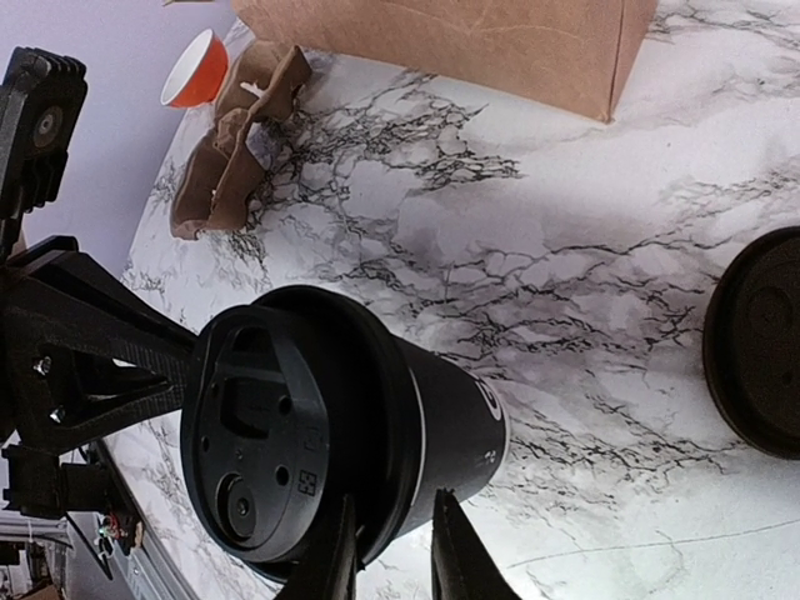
sideways move to the black lid @ (751, 336) ... 13 cm right
the black lid @ (751, 336) depth value ... 11 cm
the black cup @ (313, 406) lateral offset from the gripper axis ... 2 cm left
